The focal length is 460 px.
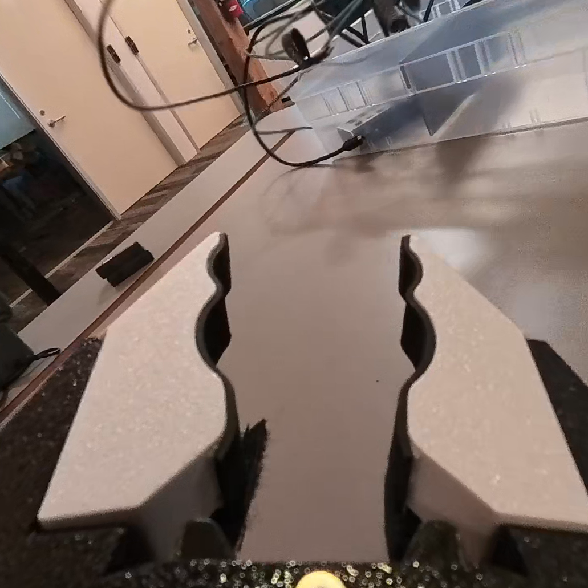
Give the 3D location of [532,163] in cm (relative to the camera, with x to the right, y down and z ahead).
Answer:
(17.0, -9.3, 31.3)

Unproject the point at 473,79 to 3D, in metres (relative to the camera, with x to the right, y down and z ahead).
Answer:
(0.142, -0.169, 0.348)

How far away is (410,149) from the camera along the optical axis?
434mm

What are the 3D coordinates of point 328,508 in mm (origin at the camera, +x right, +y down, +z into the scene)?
(16, 88, 192)

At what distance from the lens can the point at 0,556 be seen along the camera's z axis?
60mm

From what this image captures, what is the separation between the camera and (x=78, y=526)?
63 millimetres

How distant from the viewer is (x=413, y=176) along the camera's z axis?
0.385m

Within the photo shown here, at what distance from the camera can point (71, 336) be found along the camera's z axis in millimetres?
487

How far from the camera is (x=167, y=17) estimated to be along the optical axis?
4.676 metres

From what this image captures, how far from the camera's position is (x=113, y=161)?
4228 millimetres

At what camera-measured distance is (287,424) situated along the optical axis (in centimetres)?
24.0

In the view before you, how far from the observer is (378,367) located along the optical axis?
238 mm
